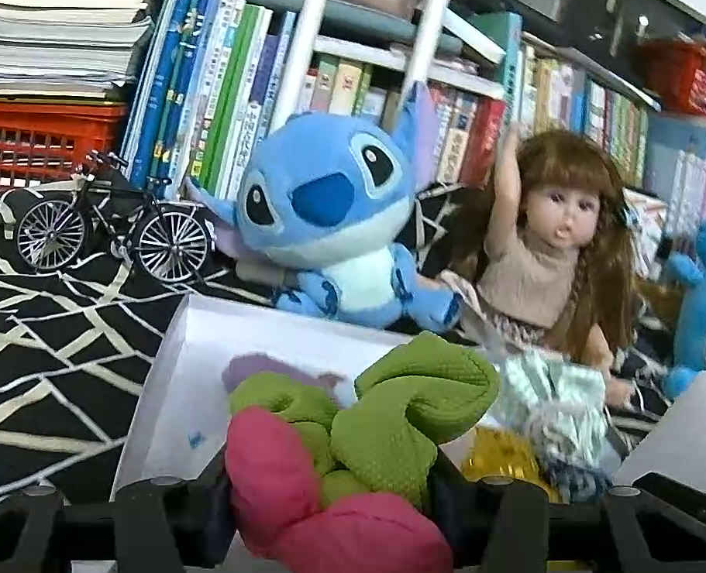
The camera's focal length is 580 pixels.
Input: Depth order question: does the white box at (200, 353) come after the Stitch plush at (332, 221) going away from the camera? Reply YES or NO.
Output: NO
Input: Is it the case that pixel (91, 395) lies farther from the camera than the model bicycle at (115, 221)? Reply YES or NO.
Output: NO
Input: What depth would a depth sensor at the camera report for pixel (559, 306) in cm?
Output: From the look of it, pixel (559, 306) is 53.1 centimetres from the camera.
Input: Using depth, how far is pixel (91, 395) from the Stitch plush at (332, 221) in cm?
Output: The Euclidean distance from pixel (91, 395) to the Stitch plush at (332, 221) measures 22.3 centimetres.
